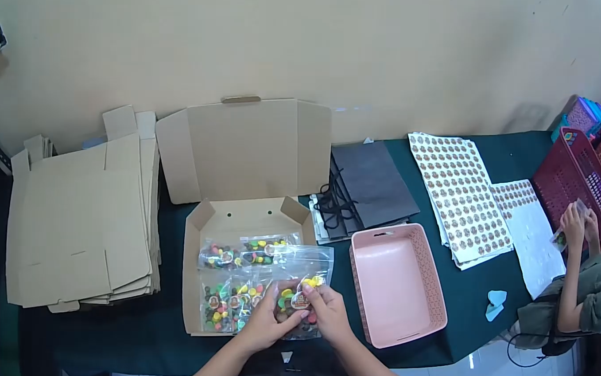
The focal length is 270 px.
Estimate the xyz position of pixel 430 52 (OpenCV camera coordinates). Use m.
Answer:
(0.428, -0.434, 0.728)

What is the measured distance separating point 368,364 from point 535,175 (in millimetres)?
1380

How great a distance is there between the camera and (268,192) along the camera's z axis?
824 mm

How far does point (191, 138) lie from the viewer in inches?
27.61

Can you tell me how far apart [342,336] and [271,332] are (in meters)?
0.11

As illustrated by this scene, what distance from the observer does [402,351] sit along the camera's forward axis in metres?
0.58

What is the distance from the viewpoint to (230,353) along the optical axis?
14.06 inches

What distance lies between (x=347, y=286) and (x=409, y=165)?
47.9cm

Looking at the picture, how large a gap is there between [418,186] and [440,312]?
425mm

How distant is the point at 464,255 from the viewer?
741 mm

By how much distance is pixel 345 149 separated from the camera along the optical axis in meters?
0.90

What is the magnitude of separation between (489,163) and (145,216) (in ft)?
4.21

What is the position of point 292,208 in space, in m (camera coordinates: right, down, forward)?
(-0.021, 0.058, 0.773)

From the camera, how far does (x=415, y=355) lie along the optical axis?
57.1 centimetres

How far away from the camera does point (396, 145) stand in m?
0.96

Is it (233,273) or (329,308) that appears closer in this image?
(329,308)

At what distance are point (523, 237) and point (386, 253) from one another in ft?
2.12

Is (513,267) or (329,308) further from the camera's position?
(513,267)

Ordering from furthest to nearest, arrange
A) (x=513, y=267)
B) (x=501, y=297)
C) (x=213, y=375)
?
1. (x=513, y=267)
2. (x=501, y=297)
3. (x=213, y=375)

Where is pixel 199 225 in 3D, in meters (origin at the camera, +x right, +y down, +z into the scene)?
(-0.295, 0.113, 0.750)

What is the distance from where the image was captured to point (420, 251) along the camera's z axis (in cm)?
74.1

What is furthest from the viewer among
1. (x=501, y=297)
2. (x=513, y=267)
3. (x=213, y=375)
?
(x=513, y=267)
